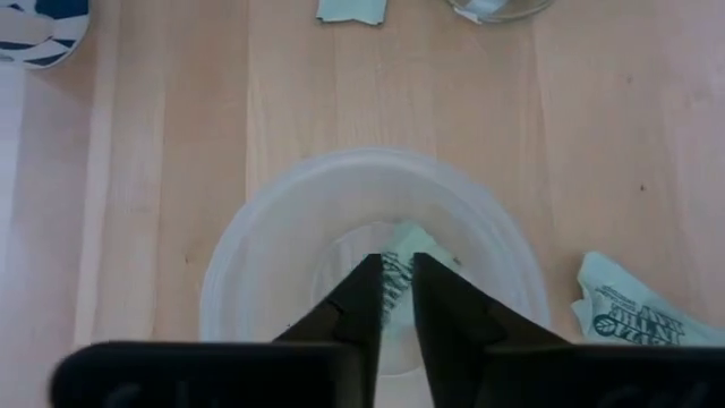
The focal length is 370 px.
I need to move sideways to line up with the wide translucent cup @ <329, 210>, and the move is 24 mm to the left.
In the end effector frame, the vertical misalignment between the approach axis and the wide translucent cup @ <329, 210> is 8 mm up.
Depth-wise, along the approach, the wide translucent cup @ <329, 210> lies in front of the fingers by 32 mm.
